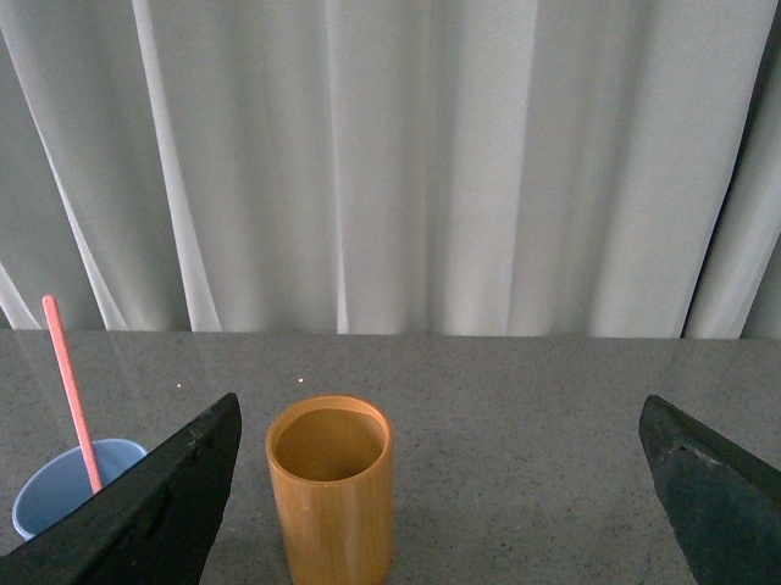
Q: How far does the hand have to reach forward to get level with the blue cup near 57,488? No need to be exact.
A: 146 mm
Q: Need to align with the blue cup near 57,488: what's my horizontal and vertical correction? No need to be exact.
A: 239 mm to the left, then 211 mm down
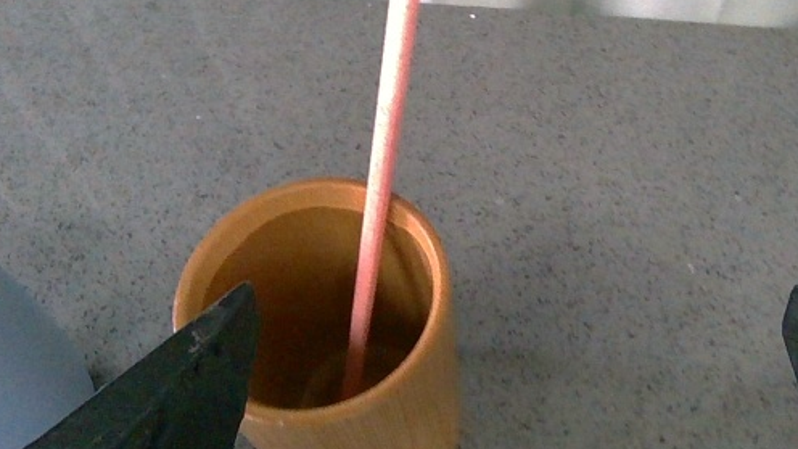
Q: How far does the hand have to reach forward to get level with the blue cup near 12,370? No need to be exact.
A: 86 mm
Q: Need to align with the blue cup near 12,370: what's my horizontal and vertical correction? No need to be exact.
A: 170 mm to the left, then 114 mm down
